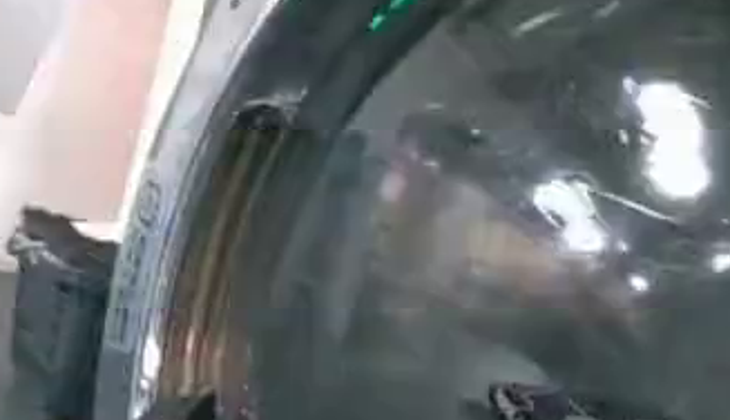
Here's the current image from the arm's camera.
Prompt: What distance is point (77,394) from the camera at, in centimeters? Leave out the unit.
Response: 157.5

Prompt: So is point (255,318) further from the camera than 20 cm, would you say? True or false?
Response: true

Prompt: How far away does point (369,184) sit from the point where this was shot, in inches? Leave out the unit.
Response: 15.4

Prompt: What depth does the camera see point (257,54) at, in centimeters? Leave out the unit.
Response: 35.6

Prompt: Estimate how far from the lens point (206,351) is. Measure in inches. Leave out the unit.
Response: 15.9

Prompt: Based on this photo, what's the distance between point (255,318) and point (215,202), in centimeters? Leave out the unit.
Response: 7.2

